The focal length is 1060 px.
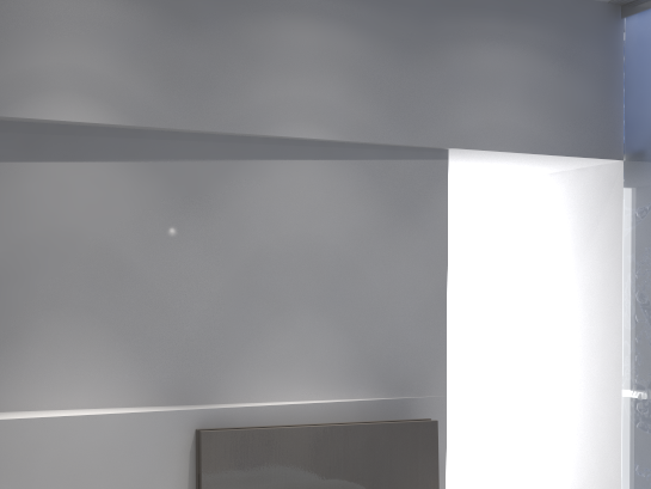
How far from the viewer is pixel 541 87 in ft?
16.2

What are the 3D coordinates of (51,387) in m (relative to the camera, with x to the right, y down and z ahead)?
(-1.05, 0.55, 4.05)

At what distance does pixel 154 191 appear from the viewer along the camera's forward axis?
167 inches

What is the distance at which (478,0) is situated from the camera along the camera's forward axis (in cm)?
480

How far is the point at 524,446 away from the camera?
5.83 meters

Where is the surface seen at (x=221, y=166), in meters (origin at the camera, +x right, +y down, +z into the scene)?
(-0.42, -0.32, 4.34)

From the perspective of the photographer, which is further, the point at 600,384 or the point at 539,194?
the point at 539,194

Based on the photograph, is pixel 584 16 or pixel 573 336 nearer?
pixel 584 16

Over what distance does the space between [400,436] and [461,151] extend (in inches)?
52.5

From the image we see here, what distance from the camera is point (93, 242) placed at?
4133 millimetres

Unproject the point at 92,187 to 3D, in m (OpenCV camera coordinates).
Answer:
(-0.91, -0.22, 4.14)

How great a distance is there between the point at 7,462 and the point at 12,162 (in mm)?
1121

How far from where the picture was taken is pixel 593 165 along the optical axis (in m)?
5.32

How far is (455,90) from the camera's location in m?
4.74

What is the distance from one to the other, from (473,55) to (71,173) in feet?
6.12

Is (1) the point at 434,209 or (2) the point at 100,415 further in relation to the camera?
(1) the point at 434,209

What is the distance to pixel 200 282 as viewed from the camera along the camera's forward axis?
4291 mm

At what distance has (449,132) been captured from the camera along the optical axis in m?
4.72

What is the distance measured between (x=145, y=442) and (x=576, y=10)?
282cm

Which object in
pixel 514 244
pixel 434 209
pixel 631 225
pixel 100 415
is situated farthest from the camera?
pixel 514 244

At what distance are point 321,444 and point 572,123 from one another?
1958 mm

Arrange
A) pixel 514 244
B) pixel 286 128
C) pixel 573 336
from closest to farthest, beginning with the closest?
pixel 286 128 → pixel 573 336 → pixel 514 244

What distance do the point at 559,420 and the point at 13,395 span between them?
9.46ft
